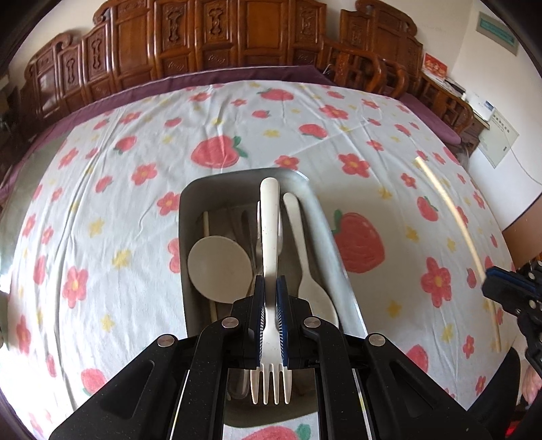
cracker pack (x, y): Cracker pack not visible
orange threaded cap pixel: Not visible
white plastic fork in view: Yes
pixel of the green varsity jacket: No green varsity jacket in view
